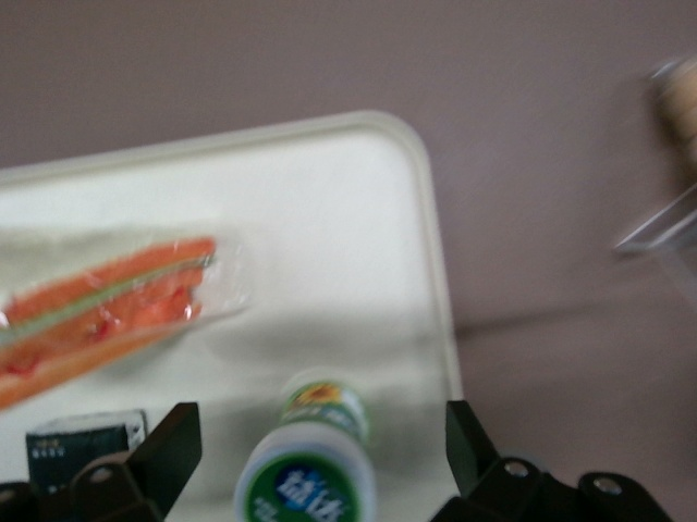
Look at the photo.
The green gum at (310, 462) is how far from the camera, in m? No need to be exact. Roughly 0.15m.
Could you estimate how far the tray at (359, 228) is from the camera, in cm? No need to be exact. Roughly 24cm.
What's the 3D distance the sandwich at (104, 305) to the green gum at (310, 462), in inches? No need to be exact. Roughly 4in.
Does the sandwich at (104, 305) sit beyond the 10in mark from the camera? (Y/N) N.
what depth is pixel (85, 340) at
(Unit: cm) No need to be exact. Roughly 17cm.
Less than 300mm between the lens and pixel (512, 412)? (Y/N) Y.
